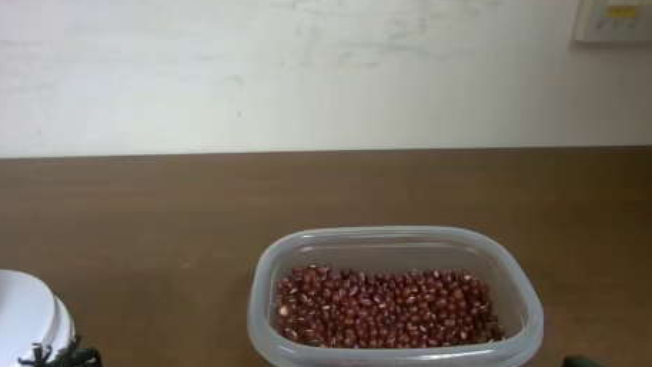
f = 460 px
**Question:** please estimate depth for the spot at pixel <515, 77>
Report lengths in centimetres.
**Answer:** Estimated at 60.0 cm.

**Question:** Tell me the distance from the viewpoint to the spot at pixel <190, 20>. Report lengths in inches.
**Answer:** The spot at pixel <190, 20> sits about 22.0 in away.

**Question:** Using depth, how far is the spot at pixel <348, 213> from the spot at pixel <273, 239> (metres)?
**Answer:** About 0.088 m.

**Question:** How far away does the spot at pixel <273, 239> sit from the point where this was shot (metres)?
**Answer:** It's about 0.445 m away.

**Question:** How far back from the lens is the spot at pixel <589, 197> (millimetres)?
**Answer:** I'd estimate 514 mm.

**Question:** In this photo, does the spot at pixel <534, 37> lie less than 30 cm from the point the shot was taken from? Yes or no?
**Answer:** no

